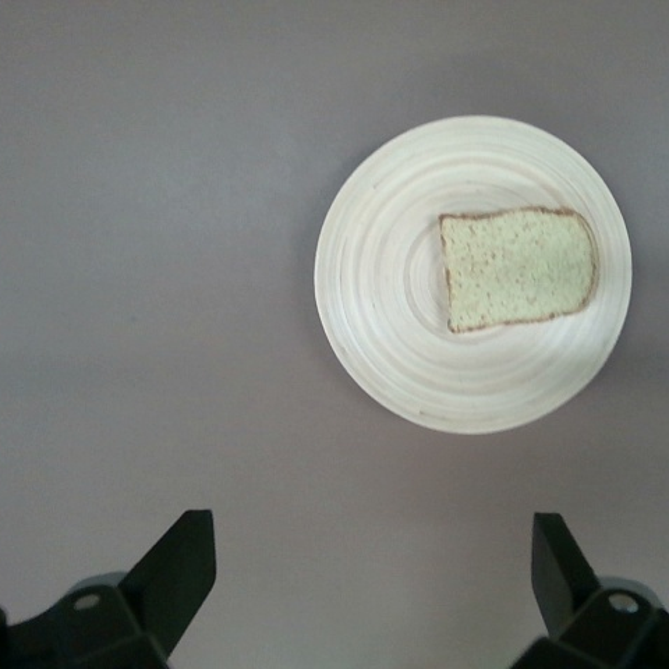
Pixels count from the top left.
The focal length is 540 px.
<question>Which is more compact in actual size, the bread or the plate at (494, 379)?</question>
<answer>The bread</answer>
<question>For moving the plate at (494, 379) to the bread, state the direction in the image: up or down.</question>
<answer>Up</answer>
